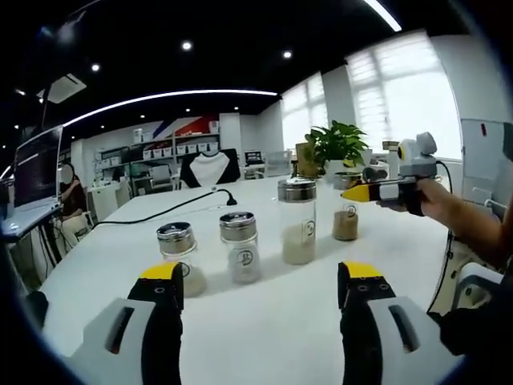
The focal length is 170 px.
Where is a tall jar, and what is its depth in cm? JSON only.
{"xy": [296, 192], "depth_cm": 21.5}
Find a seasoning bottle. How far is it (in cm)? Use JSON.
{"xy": [239, 234], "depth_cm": 18.8}
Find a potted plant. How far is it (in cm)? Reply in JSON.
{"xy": [335, 148], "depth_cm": 86.4}
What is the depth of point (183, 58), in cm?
213.8
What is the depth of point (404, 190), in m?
0.188
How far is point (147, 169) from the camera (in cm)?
433.1
